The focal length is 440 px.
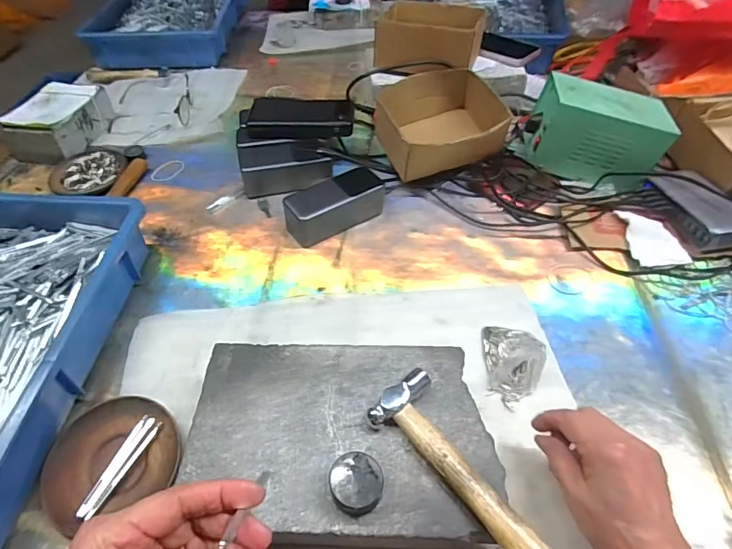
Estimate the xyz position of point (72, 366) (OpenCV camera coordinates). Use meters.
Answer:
(-0.278, 0.087, 0.397)

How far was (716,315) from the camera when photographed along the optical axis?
0.524 m

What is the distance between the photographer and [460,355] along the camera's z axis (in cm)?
40.2

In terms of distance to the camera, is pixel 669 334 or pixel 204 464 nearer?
pixel 204 464

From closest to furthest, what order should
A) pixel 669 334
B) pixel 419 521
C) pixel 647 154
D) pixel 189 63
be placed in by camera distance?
1. pixel 419 521
2. pixel 669 334
3. pixel 647 154
4. pixel 189 63

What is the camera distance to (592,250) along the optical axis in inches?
22.37

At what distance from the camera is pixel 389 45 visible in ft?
2.179

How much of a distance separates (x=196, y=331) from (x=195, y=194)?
0.244 metres

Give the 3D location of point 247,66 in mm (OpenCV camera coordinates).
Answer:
(-245, -429, 892)

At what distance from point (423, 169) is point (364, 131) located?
186mm

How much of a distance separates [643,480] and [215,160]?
0.654 metres

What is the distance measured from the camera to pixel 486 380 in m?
0.447

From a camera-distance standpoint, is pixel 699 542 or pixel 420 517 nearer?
pixel 420 517

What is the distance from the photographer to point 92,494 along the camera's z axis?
354 mm

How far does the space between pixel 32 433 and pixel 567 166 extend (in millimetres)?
691

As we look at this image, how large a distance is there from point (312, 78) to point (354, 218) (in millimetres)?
423

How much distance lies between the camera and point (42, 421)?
0.365 meters

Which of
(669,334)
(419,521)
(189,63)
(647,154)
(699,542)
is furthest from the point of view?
(189,63)

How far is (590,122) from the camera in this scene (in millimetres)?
585

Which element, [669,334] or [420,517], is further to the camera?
[669,334]

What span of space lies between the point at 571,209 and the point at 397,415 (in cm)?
39.1

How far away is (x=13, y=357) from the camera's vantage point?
416 mm

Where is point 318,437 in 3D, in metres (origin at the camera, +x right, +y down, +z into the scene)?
(-0.039, 0.129, 0.349)
